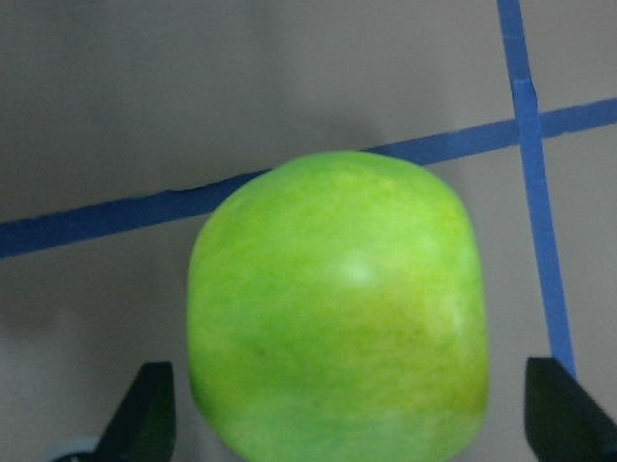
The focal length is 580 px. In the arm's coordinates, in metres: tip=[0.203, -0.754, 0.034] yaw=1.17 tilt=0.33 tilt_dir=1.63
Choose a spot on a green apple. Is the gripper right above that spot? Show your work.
Green apple: pixel (337, 332)
Going straight down, the gripper lands at: (345, 372)
Error right in the image ≈ -0.017 m
Error up in the image ≈ 0.023 m
Image right, in the arm's axes = (cos(yaw), sin(yaw)) = (cos(1.17), sin(1.17)) = (0.390, 0.921)
Image up, in the arm's axes = (-sin(yaw), cos(yaw)) = (-0.921, 0.390)
Move = error right * image right + error up * image up = -0.017 * (0.390, 0.921) + 0.023 * (-0.921, 0.390) = (-0.028, -0.007) m
New position = tip + move = (0.203, -0.754) + (-0.028, -0.007) = (0.175, -0.761) m
Distance to move = sqrt((-0.028)^2 + (-0.007)^2) = 0.029 m
Lined up (within 0.02 m)? 0.029 >= 0.02, so no
